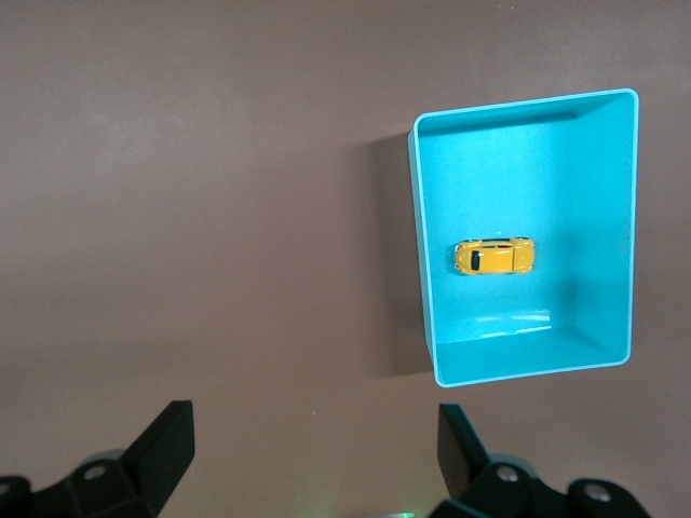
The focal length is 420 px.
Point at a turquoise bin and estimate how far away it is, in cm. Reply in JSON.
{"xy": [541, 169], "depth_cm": 54.3}
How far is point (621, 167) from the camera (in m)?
0.463
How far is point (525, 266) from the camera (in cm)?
54.2
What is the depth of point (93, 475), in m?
0.103
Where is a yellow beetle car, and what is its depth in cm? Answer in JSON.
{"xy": [476, 256], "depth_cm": 53.6}
